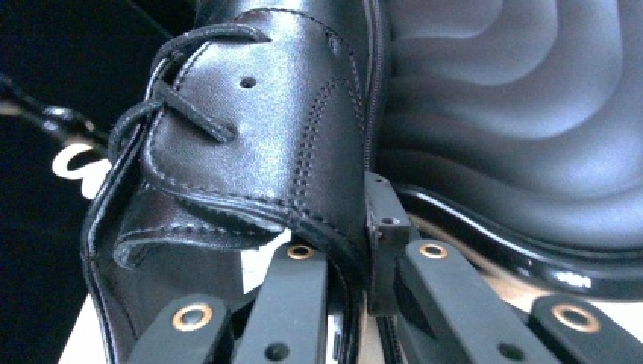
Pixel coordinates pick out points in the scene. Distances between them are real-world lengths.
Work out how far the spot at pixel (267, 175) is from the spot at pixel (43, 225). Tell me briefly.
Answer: I'd say 1.228 m.
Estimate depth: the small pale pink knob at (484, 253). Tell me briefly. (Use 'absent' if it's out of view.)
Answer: absent
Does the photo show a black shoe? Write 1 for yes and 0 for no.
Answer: 1
